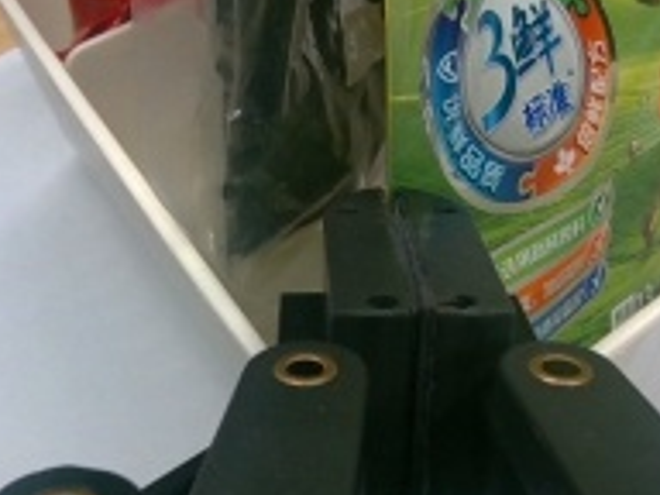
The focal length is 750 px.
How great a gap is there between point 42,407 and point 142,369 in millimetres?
29

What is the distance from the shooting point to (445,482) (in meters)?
0.09

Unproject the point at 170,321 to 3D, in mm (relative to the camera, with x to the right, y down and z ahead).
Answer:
(-48, 22, 225)

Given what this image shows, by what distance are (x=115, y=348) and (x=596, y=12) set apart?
159mm

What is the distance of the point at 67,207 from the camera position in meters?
0.27

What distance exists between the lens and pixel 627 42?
13.2 centimetres

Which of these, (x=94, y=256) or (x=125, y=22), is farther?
(x=94, y=256)

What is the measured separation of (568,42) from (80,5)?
0.474 feet

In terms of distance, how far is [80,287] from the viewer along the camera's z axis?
0.788 ft

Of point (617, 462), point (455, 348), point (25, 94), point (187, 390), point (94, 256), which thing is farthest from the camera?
point (25, 94)

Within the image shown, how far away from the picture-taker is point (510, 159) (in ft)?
0.43

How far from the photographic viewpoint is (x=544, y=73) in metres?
0.13

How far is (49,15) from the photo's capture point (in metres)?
0.24

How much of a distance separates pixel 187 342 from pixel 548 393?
0.524 feet

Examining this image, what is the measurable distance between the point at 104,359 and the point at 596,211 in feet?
0.48

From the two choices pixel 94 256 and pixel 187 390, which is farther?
pixel 94 256

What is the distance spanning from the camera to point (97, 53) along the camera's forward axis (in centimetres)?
21.0

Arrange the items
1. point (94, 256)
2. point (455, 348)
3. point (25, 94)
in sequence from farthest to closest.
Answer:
point (25, 94) → point (94, 256) → point (455, 348)

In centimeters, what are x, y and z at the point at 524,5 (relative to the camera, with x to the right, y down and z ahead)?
(3.1, -3.9, 12.2)

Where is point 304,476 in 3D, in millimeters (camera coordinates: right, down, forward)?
(-2, 19, 62)

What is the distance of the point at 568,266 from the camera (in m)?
0.14

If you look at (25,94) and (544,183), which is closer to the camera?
(544,183)

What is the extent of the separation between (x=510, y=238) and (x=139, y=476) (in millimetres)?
117
